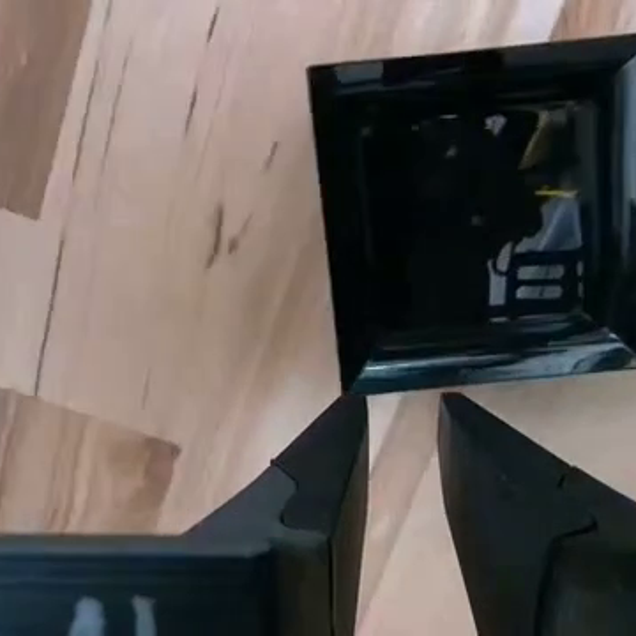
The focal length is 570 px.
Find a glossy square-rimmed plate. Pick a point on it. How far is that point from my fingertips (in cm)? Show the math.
Where the fingertips would meet: pixel (411, 422), depth: about 11.0 cm
Glossy square-rimmed plate: pixel (484, 209), depth: about 11.4 cm
Ahead = object depth - fingertip depth = 11.4 - 11.0 = 0.4 cm
Right of the fingertips: about 1.5 cm
Down from the fingertips: about -4.2 cm
Straight-line distance = sqrt(ahead^2 + right^2 + down^2) = sqrt(0.4^2 + 1.5^2 + (-4.2)^2) = 4.5 cm
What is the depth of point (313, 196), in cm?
12.2
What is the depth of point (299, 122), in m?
0.119
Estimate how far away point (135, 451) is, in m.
0.135
